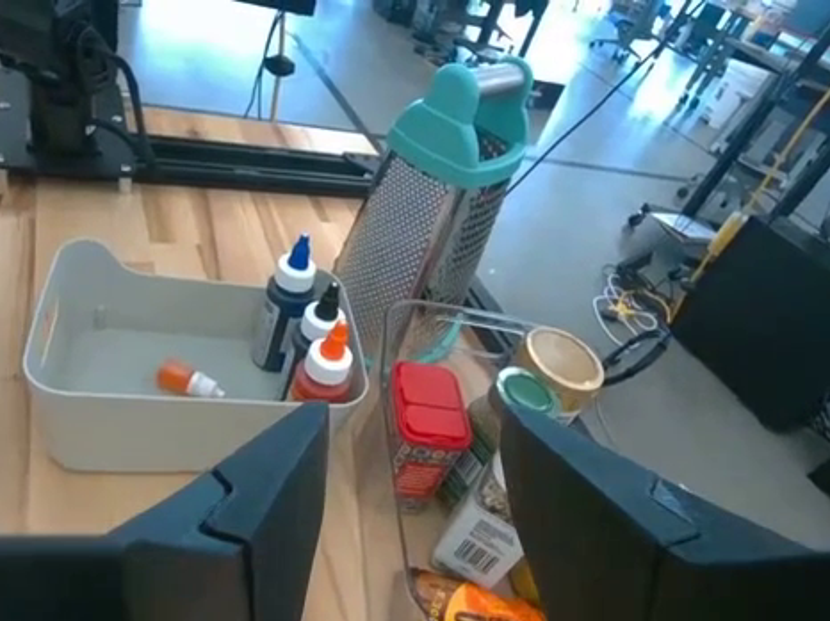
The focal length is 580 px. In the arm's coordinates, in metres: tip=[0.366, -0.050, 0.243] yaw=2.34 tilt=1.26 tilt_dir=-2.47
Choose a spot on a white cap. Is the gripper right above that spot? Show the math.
White cap: at (296, 278)
Going straight down, the gripper lands: below the picture
Gap right in the picture ~ -0.019 m
Gap up in the picture ~ 0.259 m
Picture right, in the arm's axes = (cos(yaw), sin(yaw)) = (cos(2.34), sin(2.34)) = (-0.696, 0.718)
Picture up, in the arm's axes = (-sin(yaw), cos(yaw)) = (-0.718, -0.696)
Move = gap right * picture right + gap up * picture up = -0.019 * (-0.696, 0.718) + 0.259 * (-0.718, -0.696) = (-0.173, -0.194) m
Goal = tip + move = (0.366, -0.050) + (-0.173, -0.194) = (0.193, -0.244) m
Length of the move = sqrt((-0.173)**2 + (-0.194)**2) = 0.260 m
Lined up (within 0.02 m)? 0.260 >= 0.02, so no
